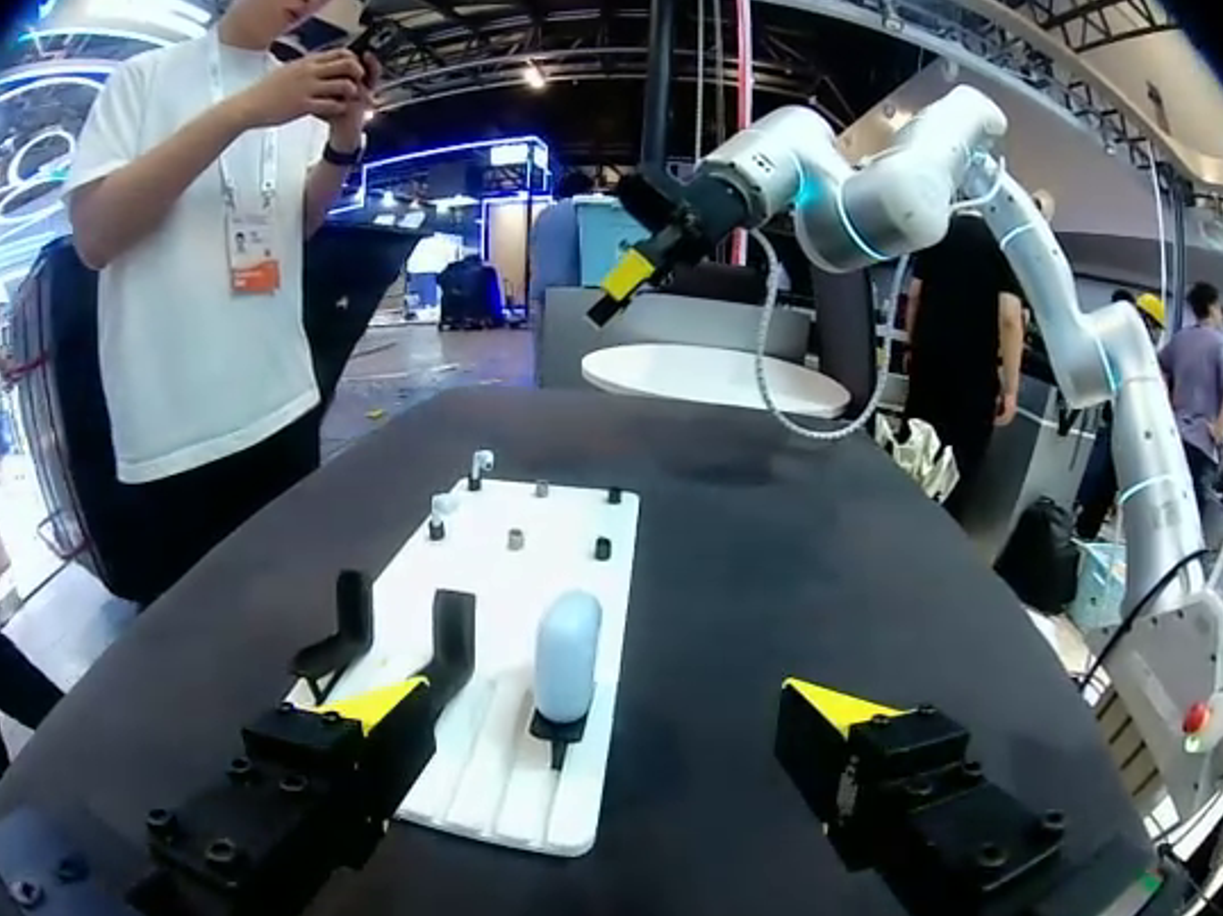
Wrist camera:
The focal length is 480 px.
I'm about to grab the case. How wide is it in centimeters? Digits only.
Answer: 2.3
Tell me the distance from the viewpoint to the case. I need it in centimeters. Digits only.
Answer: 16.6
